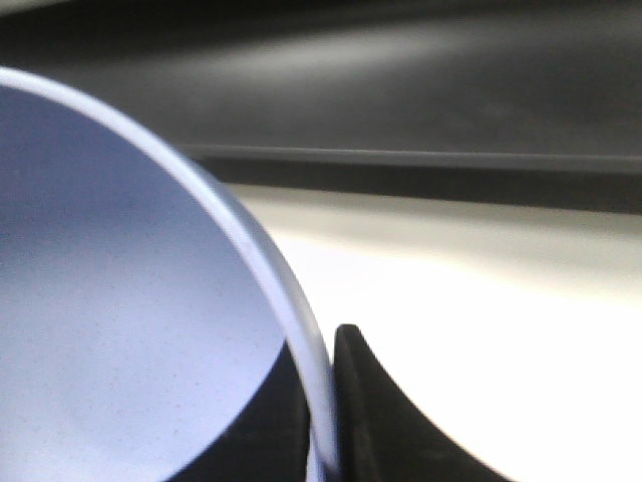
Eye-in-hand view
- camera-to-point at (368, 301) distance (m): 0.351
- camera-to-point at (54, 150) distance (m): 0.137
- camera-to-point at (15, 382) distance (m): 0.157
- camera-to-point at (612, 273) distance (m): 0.275
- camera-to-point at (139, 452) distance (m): 0.154
